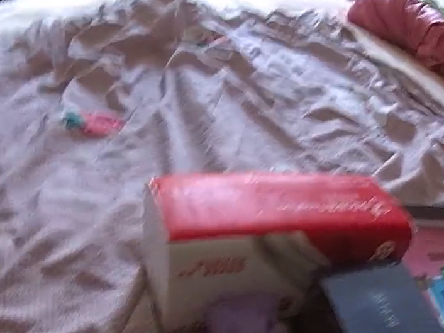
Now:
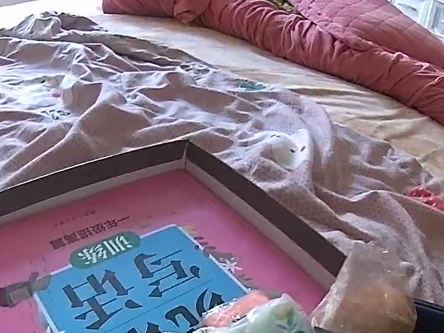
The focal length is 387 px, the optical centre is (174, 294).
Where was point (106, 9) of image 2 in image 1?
[351, 19]
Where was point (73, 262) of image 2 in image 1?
[443, 275]
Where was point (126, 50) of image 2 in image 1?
[404, 86]
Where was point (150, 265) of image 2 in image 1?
out of view
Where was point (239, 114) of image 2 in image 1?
out of view
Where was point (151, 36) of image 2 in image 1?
[407, 73]
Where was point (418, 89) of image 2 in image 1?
out of view
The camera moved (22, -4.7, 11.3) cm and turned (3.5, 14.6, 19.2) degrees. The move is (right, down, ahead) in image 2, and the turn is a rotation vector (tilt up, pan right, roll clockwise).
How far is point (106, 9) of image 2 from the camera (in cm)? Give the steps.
Same point in image 1: (351, 19)
Lens distortion: too large to triangulate
Estimated depth ≈ 92.9 cm
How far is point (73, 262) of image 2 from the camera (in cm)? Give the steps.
Same point in image 1: (443, 275)
Lens distortion: too large to triangulate
Estimated depth ≈ 24.4 cm
